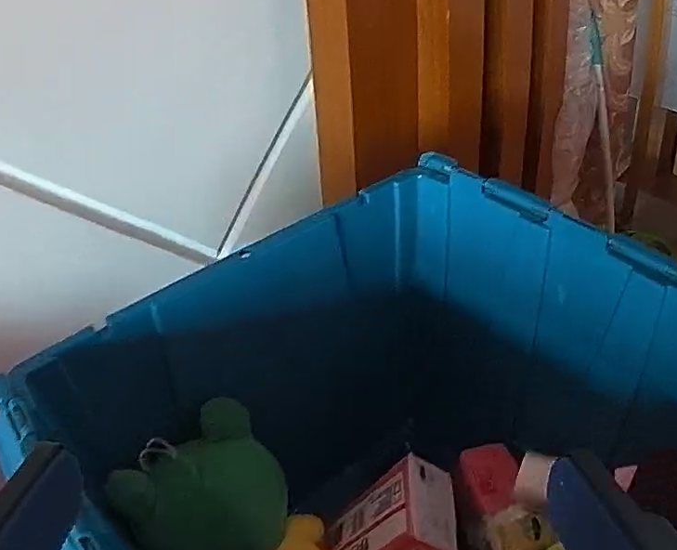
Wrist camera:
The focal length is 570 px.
Pick the nearer of point column 399, row 345 and point column 540, row 211. Return JSON.
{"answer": "point column 540, row 211"}
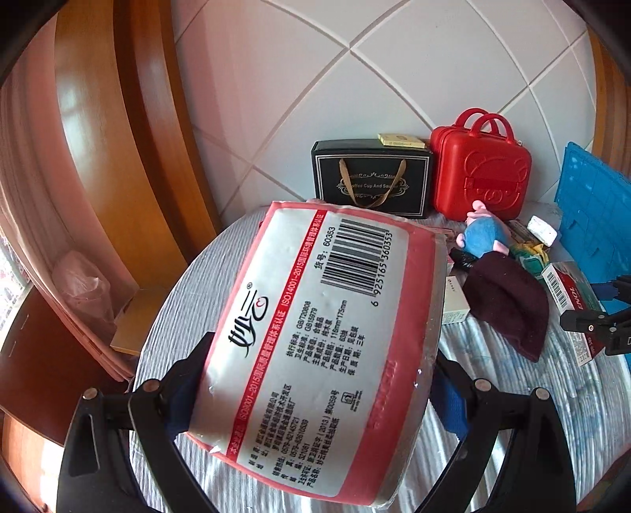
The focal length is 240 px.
Pick the nearer of point column 402, row 126 and point column 391, row 316. Return JSON.
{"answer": "point column 391, row 316"}
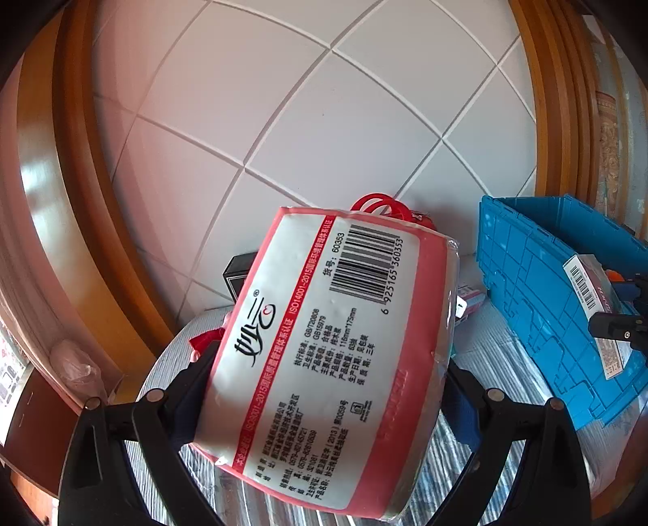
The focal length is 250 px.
Pick the nearer of point column 331, row 286 and point column 519, row 173. Return JSON.
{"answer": "point column 331, row 286"}
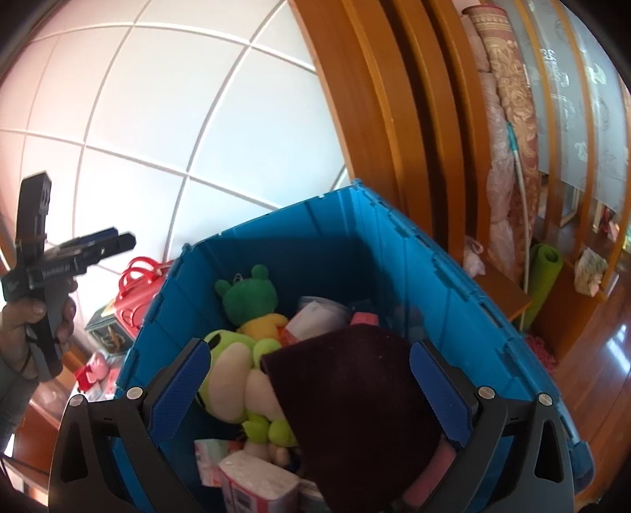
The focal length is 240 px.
Pick the nearer of point column 507, row 257 and point column 292, row 348. Return JSON.
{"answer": "point column 292, row 348"}
